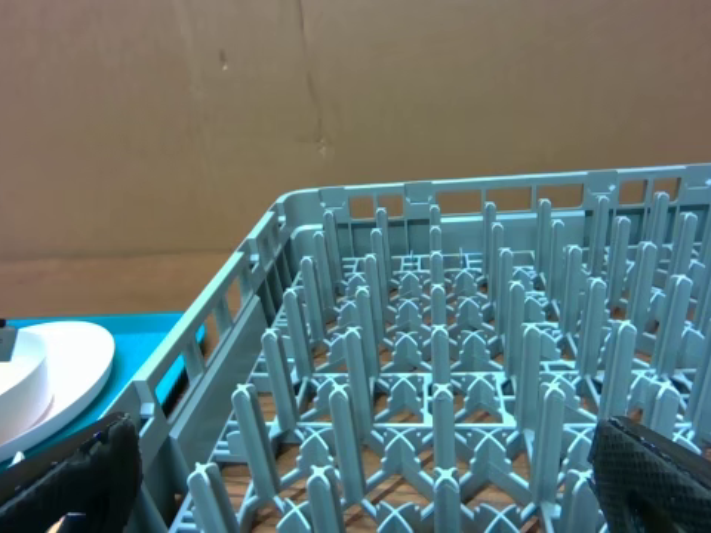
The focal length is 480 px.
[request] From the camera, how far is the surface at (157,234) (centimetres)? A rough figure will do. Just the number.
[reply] 68
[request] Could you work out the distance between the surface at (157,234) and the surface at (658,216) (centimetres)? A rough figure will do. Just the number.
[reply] 62
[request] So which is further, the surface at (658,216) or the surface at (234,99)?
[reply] surface at (234,99)
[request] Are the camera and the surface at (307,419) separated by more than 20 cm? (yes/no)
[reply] Yes.
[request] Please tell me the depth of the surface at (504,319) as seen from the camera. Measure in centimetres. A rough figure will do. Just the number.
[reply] 39
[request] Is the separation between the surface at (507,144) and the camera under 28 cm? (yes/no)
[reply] No.
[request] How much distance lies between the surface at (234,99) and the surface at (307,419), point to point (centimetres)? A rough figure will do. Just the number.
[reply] 41
